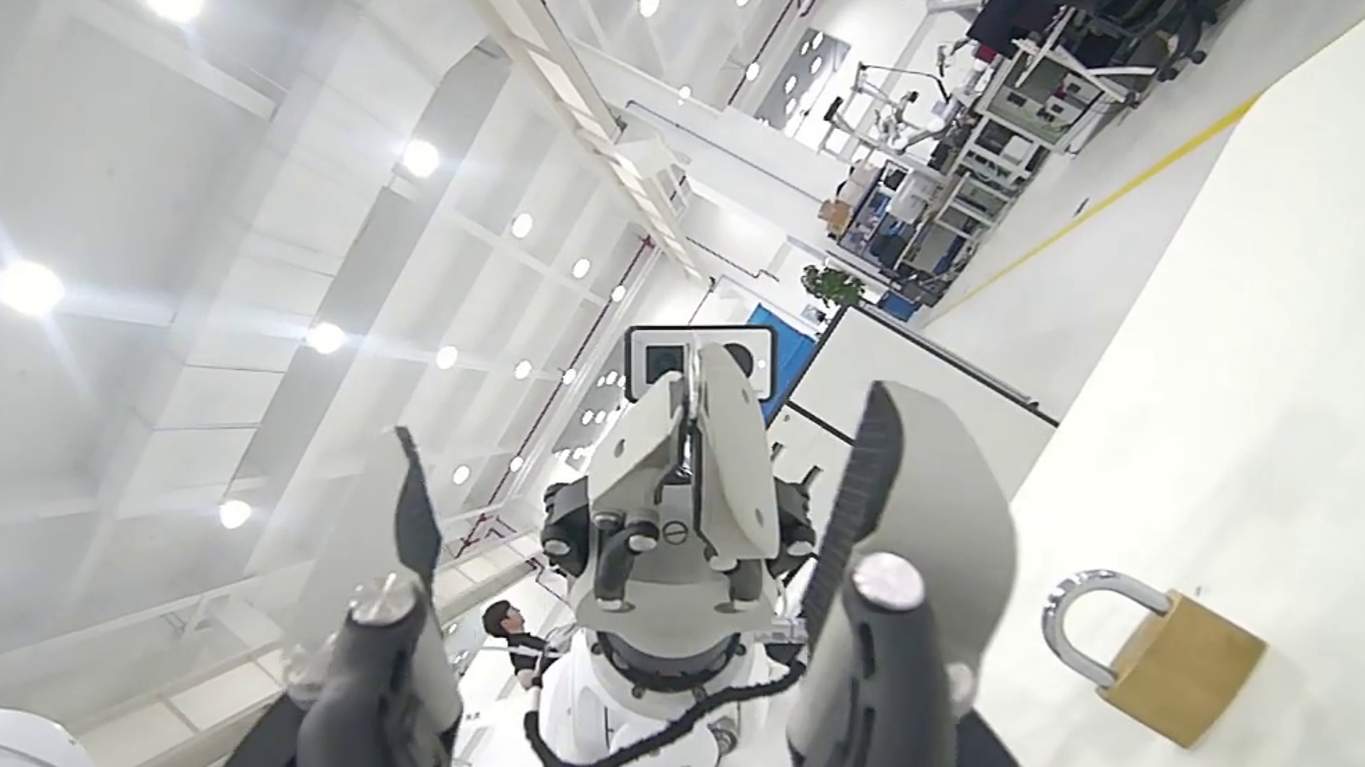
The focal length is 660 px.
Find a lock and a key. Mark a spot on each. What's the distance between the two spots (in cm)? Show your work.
Lock: pixel (1168, 666), depth ≈ 21.1 cm
Key: pixel (691, 395), depth ≈ 18.9 cm
Gap across the image ≈ 18.6 cm
Depth gap = 21.1 - 18.9 = 2.2 cm
Distance = √(gap across the image² + depth gap²) = √(18.6² + 2.2²) = 18.7 cm
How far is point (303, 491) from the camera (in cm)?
463.6
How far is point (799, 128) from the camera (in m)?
6.179
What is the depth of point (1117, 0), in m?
3.493
